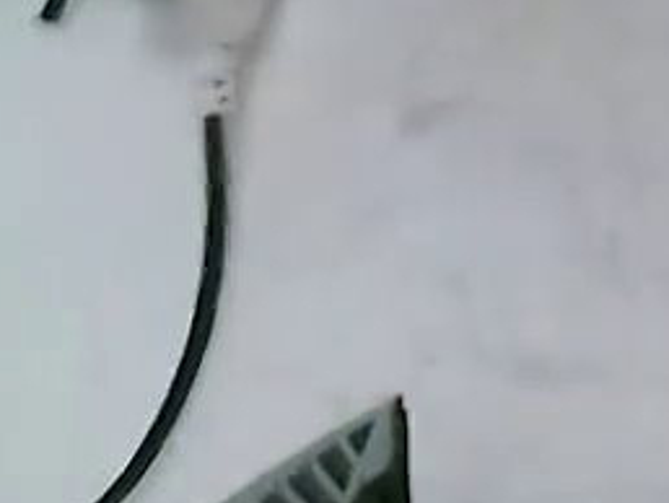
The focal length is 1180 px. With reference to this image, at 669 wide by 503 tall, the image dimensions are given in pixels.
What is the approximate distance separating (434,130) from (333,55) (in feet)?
0.10

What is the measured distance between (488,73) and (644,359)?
0.193 ft

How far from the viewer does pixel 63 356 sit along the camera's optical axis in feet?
0.91

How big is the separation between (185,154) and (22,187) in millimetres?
57

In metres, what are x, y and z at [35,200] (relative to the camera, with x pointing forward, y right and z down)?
(0.288, -0.071, -0.012)

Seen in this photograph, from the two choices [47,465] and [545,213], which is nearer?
[545,213]

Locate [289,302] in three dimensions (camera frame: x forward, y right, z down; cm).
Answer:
(23.3, -0.9, 1.0)

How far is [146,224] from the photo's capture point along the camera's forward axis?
10.29 inches

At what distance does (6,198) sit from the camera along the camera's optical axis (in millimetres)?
295

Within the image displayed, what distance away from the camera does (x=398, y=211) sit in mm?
218

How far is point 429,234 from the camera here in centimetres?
21.3

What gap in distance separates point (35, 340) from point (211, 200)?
2.56 inches

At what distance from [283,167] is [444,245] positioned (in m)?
0.04

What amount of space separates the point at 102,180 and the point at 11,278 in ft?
0.13

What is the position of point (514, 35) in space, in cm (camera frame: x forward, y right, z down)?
(20.4, 3.2, -3.8)

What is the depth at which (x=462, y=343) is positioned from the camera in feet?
0.68

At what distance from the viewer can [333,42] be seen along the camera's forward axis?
232mm

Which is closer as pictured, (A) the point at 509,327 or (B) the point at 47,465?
(A) the point at 509,327

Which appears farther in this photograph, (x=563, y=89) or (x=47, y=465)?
(x=47, y=465)

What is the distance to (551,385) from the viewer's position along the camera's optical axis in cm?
19.3

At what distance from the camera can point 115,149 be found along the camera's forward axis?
27.0 centimetres
